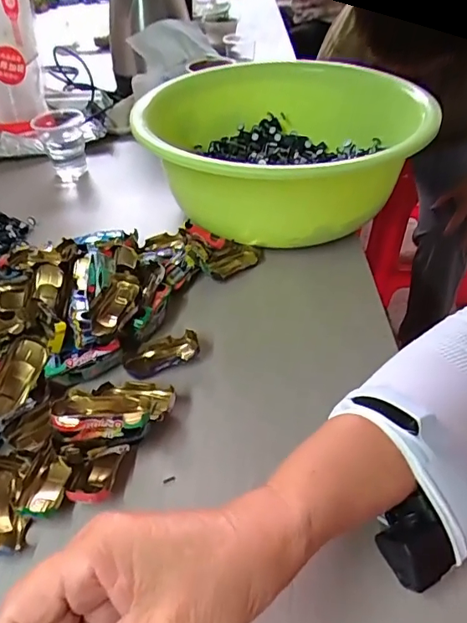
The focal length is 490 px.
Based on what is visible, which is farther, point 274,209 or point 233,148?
point 233,148

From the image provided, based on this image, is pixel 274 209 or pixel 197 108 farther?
pixel 197 108

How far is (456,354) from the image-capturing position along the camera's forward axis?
32.2cm

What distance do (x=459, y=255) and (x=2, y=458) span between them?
0.992 metres

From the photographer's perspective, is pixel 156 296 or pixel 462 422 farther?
pixel 156 296

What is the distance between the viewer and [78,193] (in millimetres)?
676

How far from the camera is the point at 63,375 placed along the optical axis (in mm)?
385

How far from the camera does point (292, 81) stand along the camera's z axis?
0.631 metres

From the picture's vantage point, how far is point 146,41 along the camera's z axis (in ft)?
2.457

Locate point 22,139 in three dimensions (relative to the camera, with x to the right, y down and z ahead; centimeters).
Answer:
(-32.9, -26.8, 75.9)

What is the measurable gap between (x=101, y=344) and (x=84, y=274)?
7.7cm

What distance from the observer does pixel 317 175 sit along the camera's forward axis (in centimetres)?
41.0

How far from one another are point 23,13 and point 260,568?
80.4cm

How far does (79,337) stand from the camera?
375 millimetres

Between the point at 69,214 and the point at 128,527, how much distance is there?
20.94 inches

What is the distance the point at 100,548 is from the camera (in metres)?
0.195

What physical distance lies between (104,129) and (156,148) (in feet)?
1.085

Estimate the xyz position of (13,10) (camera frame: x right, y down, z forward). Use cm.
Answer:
(-31.5, -43.1, 69.9)

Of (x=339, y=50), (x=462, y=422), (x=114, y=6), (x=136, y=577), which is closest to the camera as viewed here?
(x=136, y=577)

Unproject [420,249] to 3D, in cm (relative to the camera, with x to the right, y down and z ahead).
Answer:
(41.8, -13.7, 108.9)

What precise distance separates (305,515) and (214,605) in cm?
5.6

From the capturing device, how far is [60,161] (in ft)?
2.227

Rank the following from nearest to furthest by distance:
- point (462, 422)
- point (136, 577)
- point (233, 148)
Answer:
point (136, 577) < point (462, 422) < point (233, 148)
